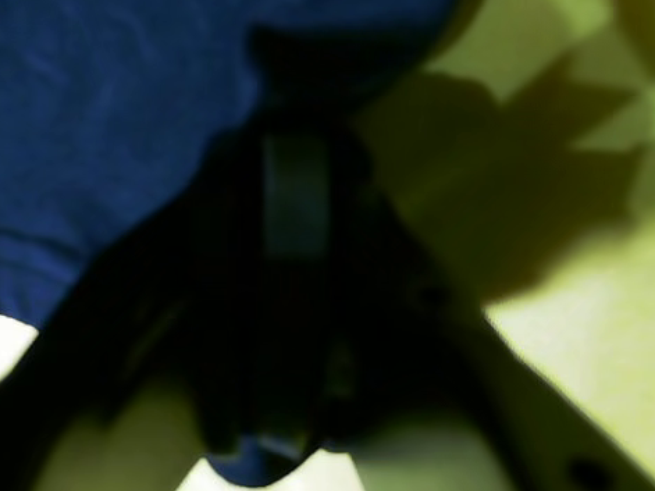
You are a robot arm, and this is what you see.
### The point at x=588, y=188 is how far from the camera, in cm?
12 centimeters.

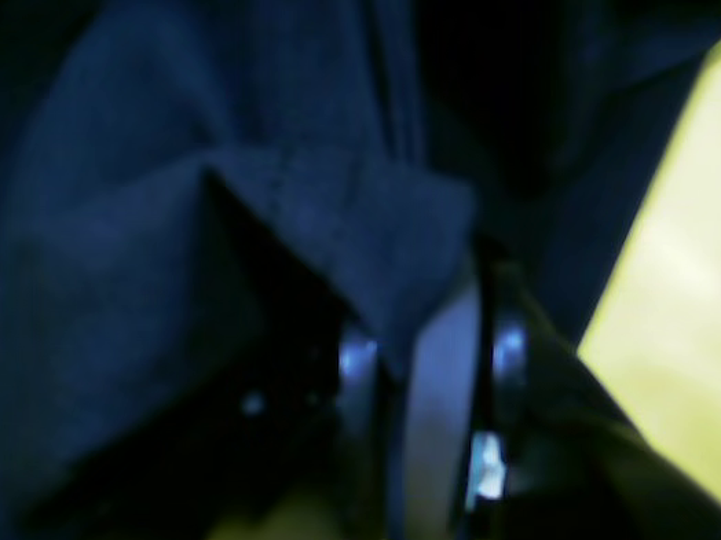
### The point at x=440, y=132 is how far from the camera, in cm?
20 centimeters.

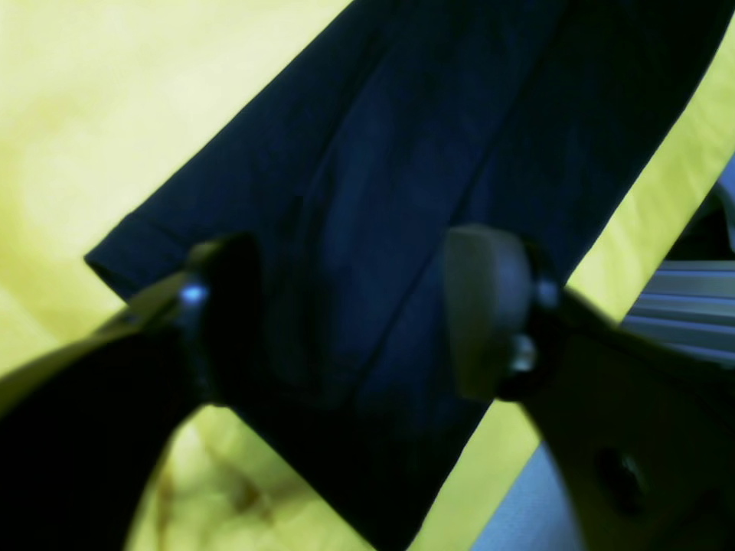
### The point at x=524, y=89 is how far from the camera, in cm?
24 centimeters.

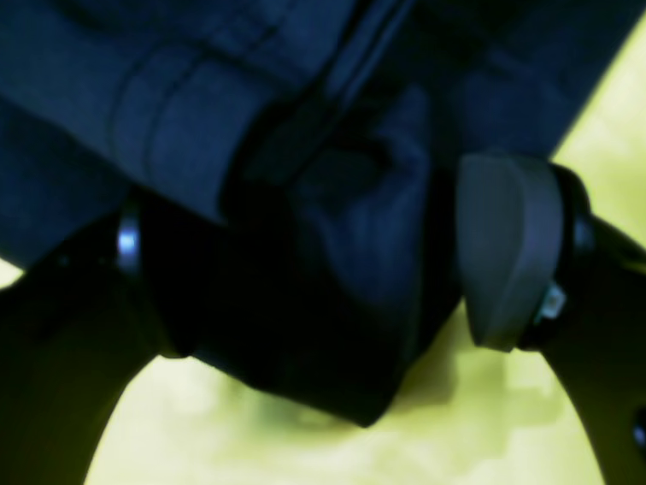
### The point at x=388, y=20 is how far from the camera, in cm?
13 centimeters.

